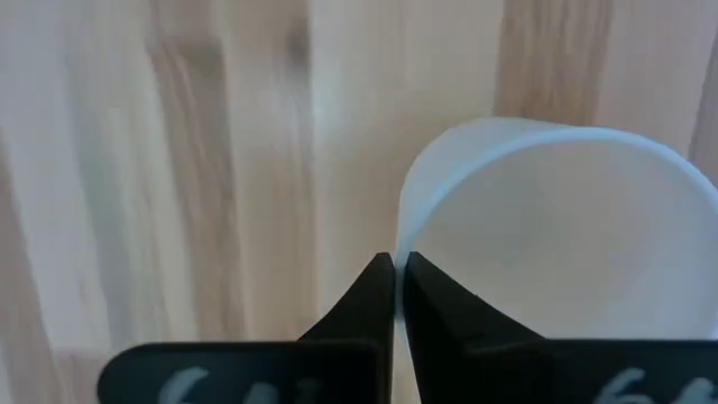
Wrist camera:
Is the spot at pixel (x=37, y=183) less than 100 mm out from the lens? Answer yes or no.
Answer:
no
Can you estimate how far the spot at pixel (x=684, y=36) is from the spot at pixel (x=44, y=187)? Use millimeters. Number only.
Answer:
338
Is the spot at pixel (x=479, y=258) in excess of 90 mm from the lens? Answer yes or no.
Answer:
yes
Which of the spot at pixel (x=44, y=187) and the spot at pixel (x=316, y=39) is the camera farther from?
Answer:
spot at pixel (x=44, y=187)
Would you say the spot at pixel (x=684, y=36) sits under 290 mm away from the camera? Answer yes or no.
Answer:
yes
